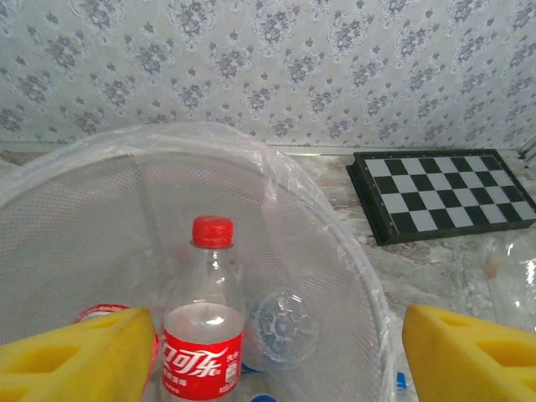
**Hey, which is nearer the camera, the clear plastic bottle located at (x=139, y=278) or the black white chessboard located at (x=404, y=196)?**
The clear plastic bottle

